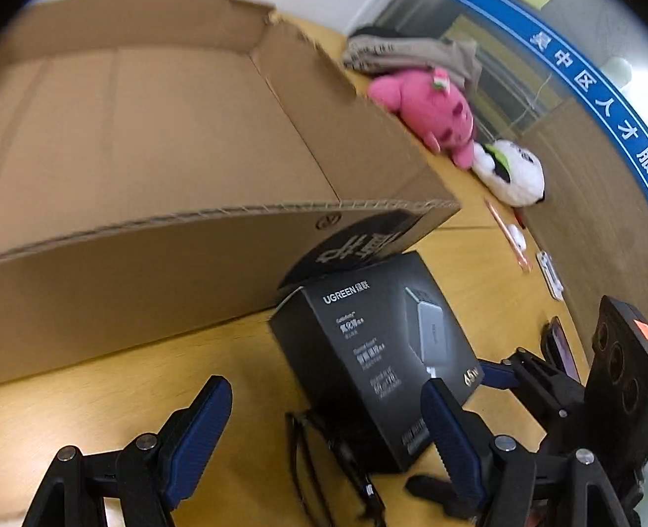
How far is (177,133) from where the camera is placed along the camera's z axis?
0.186 metres

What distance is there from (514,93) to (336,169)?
683 millimetres

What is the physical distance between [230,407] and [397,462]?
0.249 ft

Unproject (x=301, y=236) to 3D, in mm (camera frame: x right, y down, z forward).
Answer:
(-8, -9, 101)

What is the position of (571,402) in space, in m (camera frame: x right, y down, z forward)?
(0.165, 0.085, 0.134)

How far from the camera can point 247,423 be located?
0.411 feet

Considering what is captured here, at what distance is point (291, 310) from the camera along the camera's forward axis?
138 millimetres

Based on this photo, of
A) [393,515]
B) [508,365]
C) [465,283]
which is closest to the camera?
[393,515]

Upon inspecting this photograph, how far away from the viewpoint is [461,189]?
1.451ft

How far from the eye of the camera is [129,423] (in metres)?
0.096

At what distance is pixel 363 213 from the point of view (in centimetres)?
10.7

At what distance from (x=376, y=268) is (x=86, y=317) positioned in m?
0.135

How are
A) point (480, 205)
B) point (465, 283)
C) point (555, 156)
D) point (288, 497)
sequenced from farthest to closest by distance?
1. point (555, 156)
2. point (480, 205)
3. point (465, 283)
4. point (288, 497)

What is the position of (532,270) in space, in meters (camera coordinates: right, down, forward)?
(0.384, 0.002, 0.465)

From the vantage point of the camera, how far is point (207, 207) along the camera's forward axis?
16.8cm

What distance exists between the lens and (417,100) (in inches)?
16.03

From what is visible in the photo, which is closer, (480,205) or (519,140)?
(480,205)

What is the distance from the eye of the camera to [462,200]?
16.43 inches

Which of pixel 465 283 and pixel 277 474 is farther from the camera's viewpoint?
pixel 465 283

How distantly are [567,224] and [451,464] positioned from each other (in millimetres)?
714

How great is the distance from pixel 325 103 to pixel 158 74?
0.525 ft

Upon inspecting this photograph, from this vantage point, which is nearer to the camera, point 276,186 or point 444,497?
point 444,497

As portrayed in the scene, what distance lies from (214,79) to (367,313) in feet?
0.867
